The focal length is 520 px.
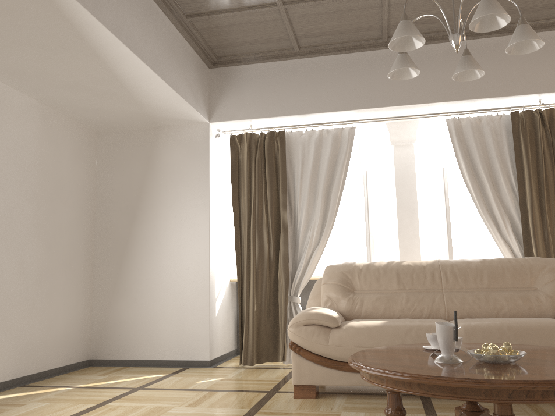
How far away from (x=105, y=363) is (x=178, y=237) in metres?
1.37

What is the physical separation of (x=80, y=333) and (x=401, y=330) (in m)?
3.05

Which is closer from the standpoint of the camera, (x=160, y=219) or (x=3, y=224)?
(x=3, y=224)

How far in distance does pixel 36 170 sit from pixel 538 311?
4.00 meters

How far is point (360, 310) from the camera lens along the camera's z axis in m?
3.80

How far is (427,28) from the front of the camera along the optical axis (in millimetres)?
4484

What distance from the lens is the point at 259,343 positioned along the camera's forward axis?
15.6 ft

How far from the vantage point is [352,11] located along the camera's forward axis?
4.18m

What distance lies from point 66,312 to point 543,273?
12.8 feet

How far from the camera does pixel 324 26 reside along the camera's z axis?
4.41 m

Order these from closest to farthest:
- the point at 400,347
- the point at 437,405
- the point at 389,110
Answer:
the point at 400,347 → the point at 437,405 → the point at 389,110

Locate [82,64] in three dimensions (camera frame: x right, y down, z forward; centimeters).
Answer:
(-139, -102, 365)

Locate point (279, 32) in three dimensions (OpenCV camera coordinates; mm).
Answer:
(20, -1529, 4489)

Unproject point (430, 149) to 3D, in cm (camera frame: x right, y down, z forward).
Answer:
(163, -62, 555)

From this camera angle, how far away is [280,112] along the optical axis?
4.88 metres

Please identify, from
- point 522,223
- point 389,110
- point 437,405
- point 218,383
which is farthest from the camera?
point 389,110

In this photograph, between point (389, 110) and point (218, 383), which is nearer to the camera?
point (218, 383)

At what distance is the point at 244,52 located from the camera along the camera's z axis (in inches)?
191

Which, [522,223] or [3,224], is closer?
[3,224]

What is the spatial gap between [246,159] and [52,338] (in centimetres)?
234

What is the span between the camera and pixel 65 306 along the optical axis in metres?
4.58

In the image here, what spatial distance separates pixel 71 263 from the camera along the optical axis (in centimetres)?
469

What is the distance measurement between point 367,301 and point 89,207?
288 centimetres
